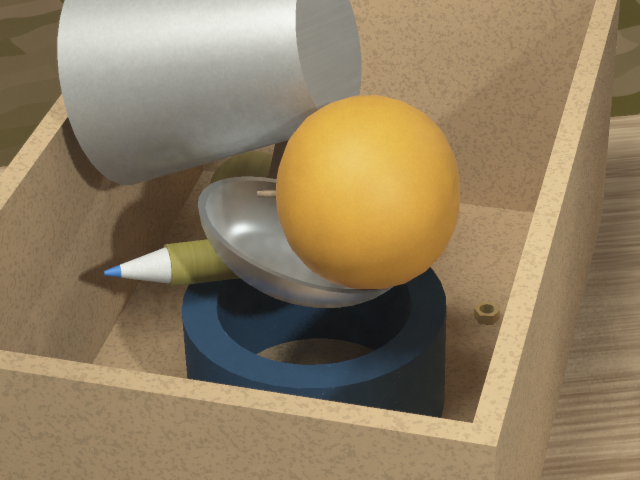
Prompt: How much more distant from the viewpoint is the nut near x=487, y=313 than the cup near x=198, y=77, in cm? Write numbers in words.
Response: Eleven centimetres

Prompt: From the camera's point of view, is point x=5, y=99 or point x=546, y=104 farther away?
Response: Point x=5, y=99

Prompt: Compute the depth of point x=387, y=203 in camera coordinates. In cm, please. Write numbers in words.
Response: Sixty centimetres

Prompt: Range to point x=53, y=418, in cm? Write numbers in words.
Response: Fifty-six centimetres

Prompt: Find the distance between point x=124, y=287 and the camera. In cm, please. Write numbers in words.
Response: Seventy-seven centimetres

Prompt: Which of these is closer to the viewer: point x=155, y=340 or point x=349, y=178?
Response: Point x=349, y=178

